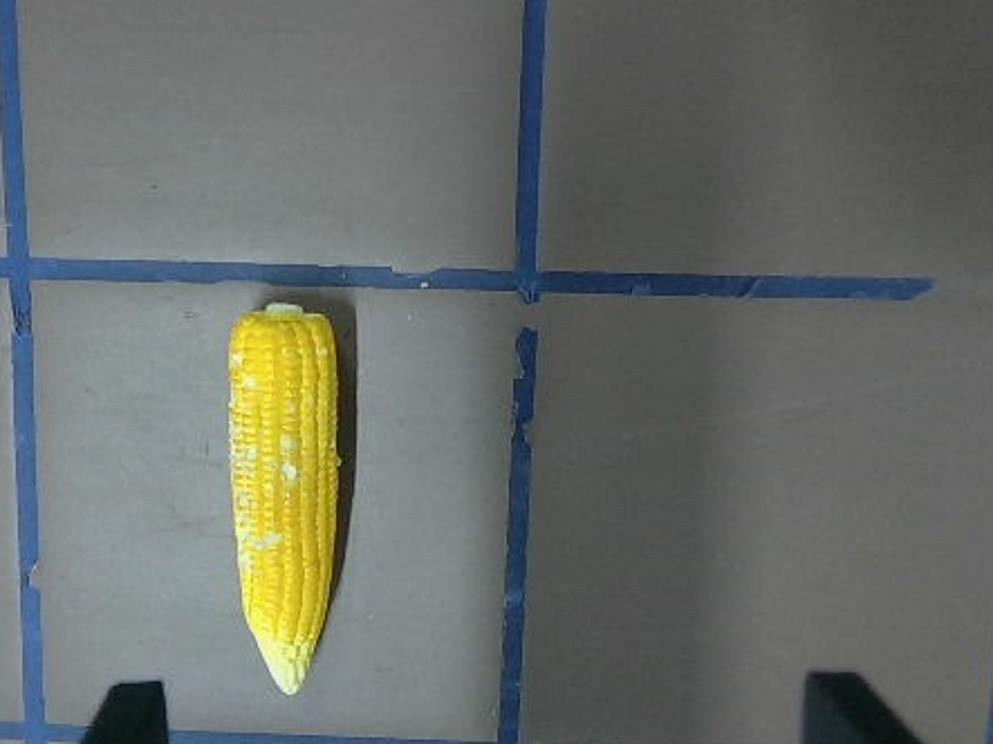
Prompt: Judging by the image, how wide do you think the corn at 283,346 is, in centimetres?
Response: Probably around 4.4 cm.

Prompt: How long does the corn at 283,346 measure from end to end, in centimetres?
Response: I'd put the corn at 283,346 at 18.4 cm.

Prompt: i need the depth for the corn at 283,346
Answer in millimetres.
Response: Maybe 442 mm.

